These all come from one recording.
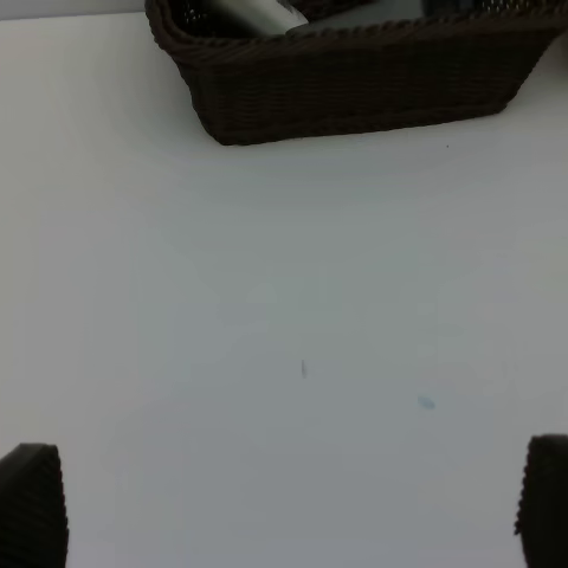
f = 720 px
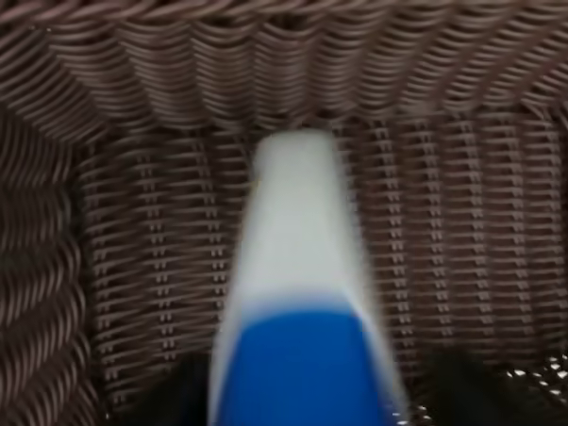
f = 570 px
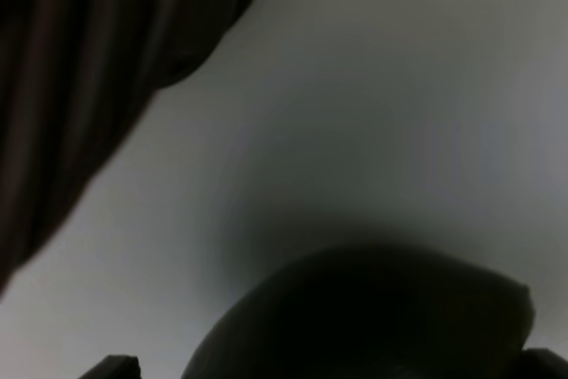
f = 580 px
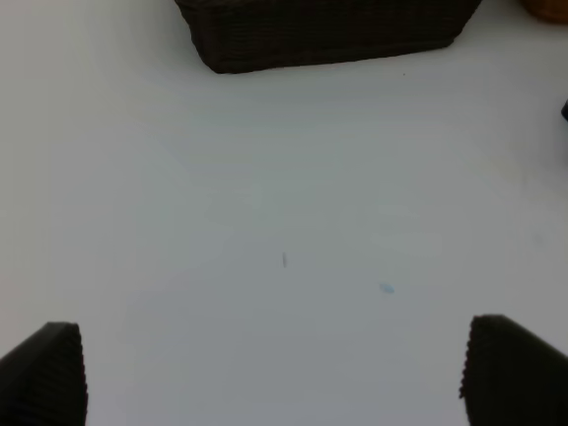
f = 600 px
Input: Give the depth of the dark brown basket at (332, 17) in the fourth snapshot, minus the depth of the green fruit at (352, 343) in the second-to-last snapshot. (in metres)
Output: 0.402 m
